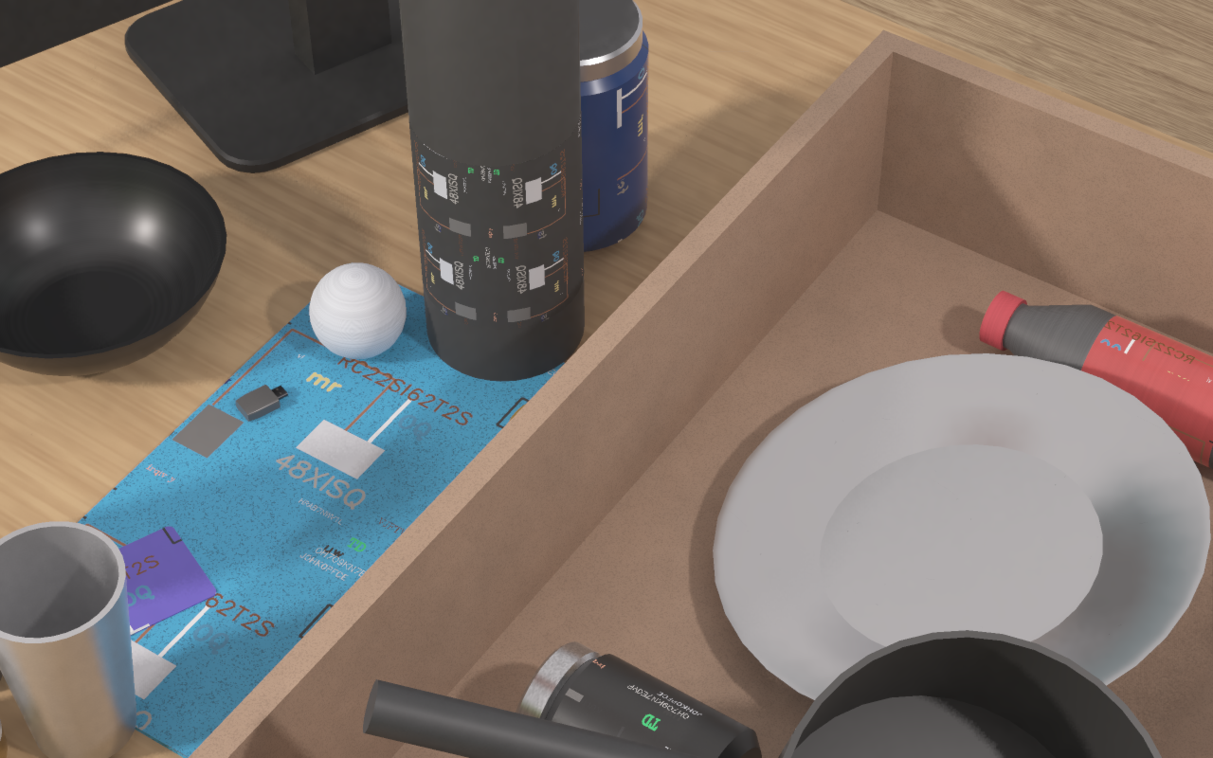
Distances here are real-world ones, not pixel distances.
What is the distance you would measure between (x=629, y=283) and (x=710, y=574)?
0.717 feet

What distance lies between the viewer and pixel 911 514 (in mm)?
1225

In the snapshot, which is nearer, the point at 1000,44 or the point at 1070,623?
the point at 1070,623

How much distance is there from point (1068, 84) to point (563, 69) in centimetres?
170.3

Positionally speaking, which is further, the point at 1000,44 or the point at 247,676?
the point at 1000,44

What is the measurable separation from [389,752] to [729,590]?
0.18m

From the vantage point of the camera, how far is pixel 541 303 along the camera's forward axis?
1290 millimetres

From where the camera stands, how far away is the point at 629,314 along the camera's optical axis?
1194 mm

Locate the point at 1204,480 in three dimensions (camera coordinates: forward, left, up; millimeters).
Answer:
(1272, -313, -53)

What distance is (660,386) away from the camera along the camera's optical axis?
1.25 m

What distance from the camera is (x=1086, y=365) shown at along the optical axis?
127.0 centimetres

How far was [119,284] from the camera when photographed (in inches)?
54.23

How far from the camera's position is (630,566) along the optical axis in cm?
123.4

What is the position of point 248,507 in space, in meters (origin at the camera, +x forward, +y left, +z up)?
(1.263, 0.186, -0.067)

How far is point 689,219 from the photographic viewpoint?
4.653 ft

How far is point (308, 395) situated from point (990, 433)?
366mm

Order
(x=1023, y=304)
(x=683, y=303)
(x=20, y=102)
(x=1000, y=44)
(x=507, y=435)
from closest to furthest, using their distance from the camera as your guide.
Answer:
(x=507, y=435), (x=683, y=303), (x=1023, y=304), (x=20, y=102), (x=1000, y=44)
